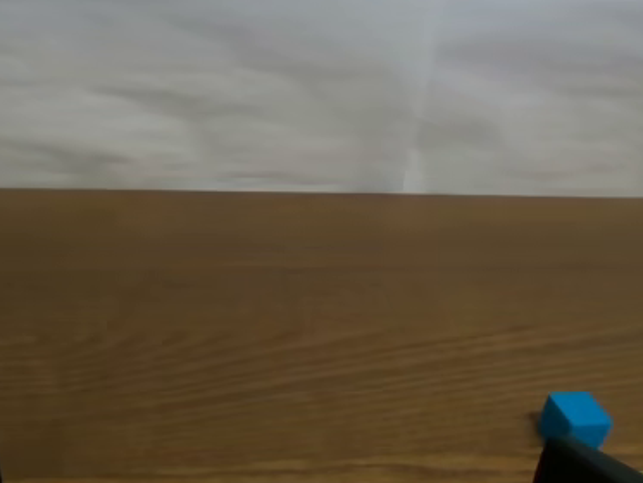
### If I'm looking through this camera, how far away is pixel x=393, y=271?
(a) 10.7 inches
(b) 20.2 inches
b

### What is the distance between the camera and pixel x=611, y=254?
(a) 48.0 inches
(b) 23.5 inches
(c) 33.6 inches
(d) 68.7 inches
b

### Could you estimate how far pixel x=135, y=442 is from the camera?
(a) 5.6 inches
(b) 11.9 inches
b

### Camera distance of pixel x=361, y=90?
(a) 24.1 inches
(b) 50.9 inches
a

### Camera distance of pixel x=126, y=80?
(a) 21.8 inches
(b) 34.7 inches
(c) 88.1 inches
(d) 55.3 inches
a

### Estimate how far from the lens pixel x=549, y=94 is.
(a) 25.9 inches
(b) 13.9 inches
a

